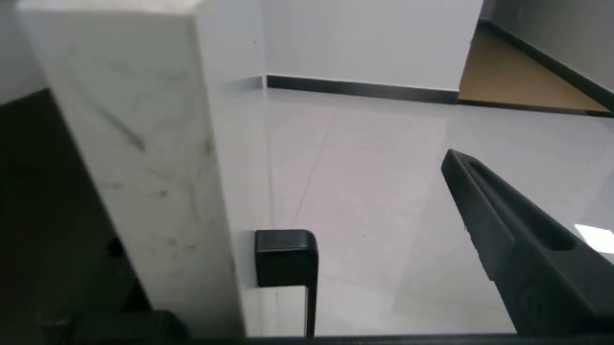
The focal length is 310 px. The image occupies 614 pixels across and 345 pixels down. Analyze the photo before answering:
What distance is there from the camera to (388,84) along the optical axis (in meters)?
1.43

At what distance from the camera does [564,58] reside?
208.1 centimetres

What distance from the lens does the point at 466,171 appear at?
10.9cm
